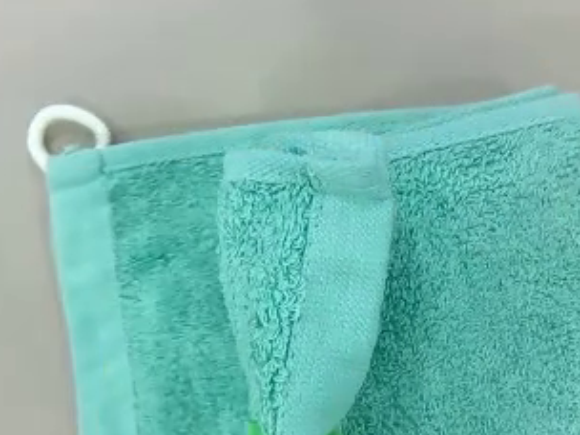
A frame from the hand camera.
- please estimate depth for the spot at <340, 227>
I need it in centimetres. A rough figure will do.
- I'd estimate 14 centimetres.
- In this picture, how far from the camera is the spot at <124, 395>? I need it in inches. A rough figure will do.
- It's roughly 8 inches from the lens.
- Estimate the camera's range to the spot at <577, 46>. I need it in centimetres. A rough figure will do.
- 21 centimetres.
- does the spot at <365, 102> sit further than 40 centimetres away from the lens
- no
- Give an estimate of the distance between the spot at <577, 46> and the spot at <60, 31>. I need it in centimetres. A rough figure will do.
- Close to 18 centimetres.
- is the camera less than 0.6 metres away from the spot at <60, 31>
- yes
